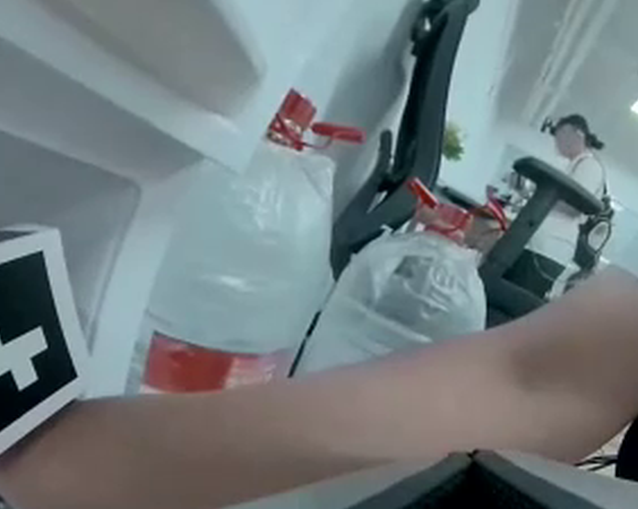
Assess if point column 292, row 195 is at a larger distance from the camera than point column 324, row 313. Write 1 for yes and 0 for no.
0
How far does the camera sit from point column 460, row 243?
510 mm.
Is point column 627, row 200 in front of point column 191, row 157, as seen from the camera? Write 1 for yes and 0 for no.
0
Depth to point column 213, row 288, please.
335 mm.
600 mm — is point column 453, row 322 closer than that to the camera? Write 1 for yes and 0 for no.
1
